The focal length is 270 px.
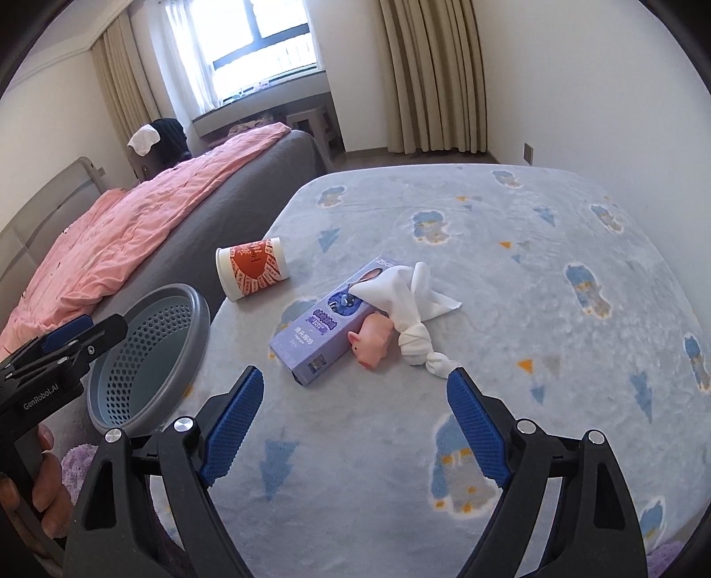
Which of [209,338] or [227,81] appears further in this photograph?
[227,81]

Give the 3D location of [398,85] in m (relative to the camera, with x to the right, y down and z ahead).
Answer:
(0.267, -1.357, 1.341)

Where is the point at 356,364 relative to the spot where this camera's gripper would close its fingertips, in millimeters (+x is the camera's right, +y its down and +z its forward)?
(-1, 24, 113)

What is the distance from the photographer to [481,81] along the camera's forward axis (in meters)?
1.20

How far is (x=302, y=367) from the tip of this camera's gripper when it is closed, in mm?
106

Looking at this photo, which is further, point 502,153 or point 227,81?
point 227,81

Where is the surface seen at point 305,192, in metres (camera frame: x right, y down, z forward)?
(-0.106, -0.219, 0.532)

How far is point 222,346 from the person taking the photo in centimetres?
28.6

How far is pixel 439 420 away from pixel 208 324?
0.29 m

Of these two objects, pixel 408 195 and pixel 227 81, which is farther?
pixel 227 81

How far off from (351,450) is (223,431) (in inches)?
5.63

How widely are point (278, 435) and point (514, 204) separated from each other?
0.45 m

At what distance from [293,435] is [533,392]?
20.6cm

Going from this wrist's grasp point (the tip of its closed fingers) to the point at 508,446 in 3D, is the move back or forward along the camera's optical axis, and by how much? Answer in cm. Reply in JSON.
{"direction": "back", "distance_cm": 6.5}

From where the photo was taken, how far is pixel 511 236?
32.1 centimetres

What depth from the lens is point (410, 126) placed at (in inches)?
61.10

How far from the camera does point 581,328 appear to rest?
0.679ft

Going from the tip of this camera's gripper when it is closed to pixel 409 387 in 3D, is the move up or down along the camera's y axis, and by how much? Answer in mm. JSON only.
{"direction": "down", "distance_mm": 38}

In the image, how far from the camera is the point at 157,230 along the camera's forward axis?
521mm

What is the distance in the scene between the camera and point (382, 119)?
5.473 feet

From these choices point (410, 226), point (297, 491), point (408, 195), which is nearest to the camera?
point (297, 491)

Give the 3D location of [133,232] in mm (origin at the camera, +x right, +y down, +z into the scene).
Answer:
(-575, -168, 514)

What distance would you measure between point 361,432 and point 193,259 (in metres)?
0.53

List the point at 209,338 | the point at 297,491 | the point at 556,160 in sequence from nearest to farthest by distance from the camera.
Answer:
the point at 297,491
the point at 209,338
the point at 556,160

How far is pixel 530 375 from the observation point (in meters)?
0.20

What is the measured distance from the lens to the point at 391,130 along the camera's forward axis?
5.367 feet

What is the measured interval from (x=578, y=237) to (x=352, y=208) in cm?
36.7
